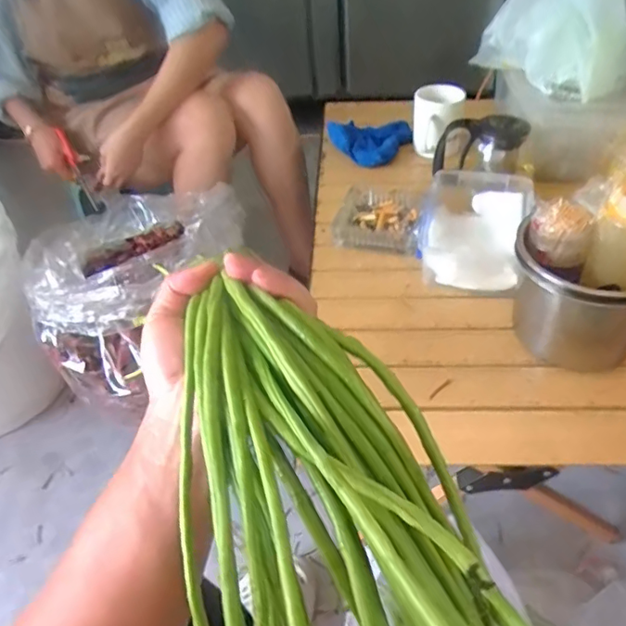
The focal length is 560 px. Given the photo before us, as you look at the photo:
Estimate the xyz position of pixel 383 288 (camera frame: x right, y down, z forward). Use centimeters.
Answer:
(9.2, -3.1, 71.0)

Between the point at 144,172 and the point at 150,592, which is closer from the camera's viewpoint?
the point at 150,592

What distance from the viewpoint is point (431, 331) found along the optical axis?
0.649 m

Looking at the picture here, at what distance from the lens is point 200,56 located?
0.890 metres

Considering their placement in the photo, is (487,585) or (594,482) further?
(594,482)

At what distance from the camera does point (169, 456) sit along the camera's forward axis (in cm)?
29.4

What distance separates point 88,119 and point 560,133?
33.09 inches

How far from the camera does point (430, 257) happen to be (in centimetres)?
68.0

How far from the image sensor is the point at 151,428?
1.002ft

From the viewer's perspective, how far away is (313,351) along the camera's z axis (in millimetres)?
273

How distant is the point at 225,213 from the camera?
3.081ft

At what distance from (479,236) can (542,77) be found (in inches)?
11.35

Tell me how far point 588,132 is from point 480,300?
372 mm

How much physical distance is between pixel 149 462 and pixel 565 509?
0.780 m

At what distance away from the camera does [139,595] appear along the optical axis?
27.1 cm

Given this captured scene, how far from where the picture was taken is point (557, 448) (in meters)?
0.532

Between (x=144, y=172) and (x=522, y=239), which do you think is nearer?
(x=522, y=239)

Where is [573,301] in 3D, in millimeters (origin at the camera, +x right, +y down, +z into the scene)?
(265, -11, 543)

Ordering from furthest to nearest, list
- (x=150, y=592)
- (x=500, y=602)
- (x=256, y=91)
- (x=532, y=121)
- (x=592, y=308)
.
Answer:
(x=256, y=91) > (x=532, y=121) > (x=592, y=308) > (x=150, y=592) > (x=500, y=602)

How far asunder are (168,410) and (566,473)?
2.788 ft

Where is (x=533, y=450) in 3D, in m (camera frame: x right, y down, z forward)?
(0.220, 0.137, 0.534)

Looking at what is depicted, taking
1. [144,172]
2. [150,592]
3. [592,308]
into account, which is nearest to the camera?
[150,592]

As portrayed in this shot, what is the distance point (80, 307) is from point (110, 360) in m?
0.092
